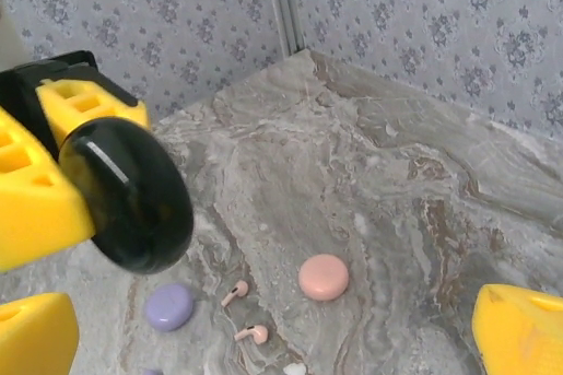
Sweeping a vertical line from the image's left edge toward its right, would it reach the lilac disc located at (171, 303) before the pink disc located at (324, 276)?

yes

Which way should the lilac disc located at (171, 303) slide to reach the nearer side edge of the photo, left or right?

left

